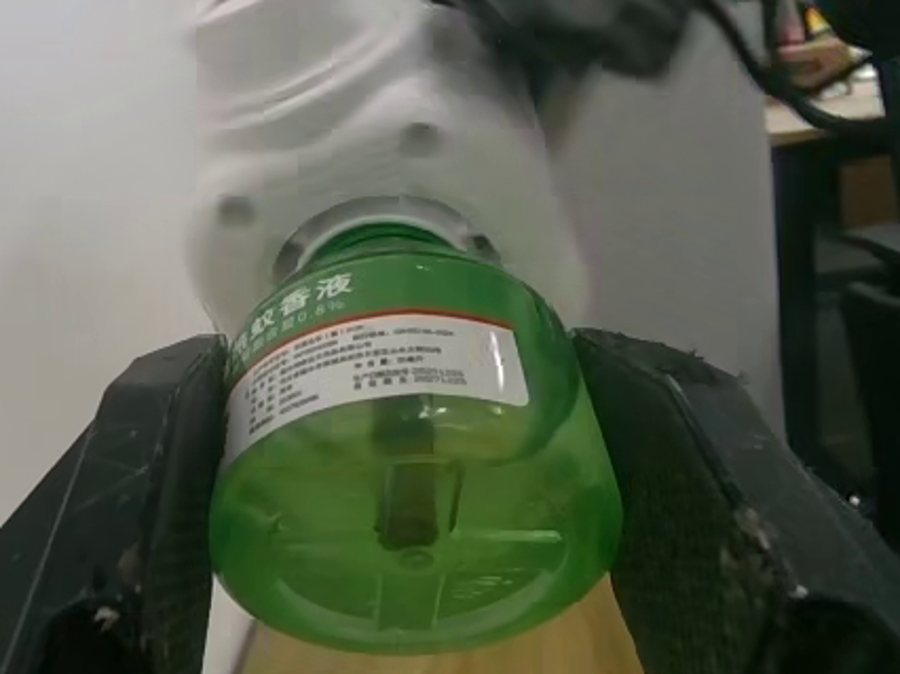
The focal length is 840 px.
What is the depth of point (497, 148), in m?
0.105
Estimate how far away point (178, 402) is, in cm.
7.9
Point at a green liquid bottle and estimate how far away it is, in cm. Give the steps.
Pixel: (419, 493)
Edge pixels: (227, 438), (601, 438)
Size in pixels = 601 - 227 = 374 px
True size ≈ 3.7 cm
Depth = focal length * true size / size in pixels = 840 * 3.7 / 374 = 8.3 cm
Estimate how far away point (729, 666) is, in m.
0.064
